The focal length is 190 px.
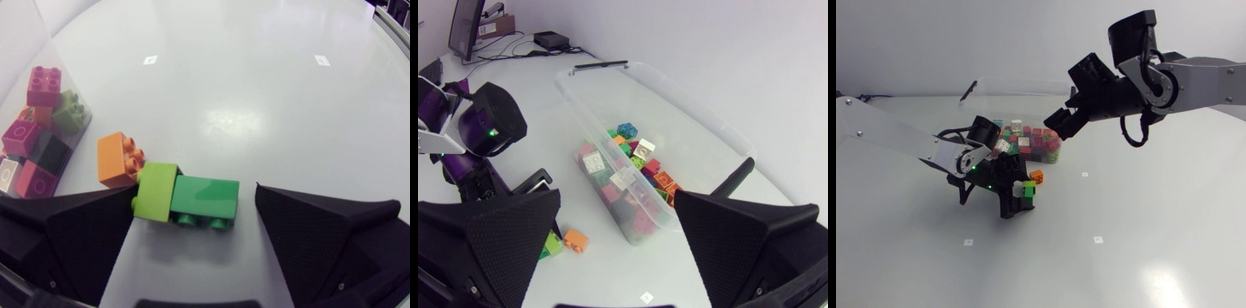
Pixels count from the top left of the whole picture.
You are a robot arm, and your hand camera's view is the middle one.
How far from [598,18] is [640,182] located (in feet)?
2.689

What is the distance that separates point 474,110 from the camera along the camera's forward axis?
15.1 cm

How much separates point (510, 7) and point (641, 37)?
79.73 inches

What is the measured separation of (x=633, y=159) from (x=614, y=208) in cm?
12.1

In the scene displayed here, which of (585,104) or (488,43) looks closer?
(585,104)

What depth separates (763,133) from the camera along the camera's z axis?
43.4 centimetres

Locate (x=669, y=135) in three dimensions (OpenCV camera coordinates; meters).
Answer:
(0.082, -0.033, 0.336)

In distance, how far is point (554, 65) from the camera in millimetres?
697

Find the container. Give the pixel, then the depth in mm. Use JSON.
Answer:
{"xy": [697, 128], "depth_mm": 292}

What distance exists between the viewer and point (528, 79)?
59.2cm

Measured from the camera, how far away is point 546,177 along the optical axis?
0.237 m

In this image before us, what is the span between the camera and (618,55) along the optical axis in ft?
2.348

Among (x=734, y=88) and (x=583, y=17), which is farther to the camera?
(x=583, y=17)

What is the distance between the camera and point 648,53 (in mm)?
612

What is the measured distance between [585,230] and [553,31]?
1.205m

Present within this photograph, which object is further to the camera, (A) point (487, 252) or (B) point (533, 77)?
(B) point (533, 77)

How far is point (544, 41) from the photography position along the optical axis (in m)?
0.804

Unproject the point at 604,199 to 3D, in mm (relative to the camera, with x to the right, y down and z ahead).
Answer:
(-30, 75, 317)
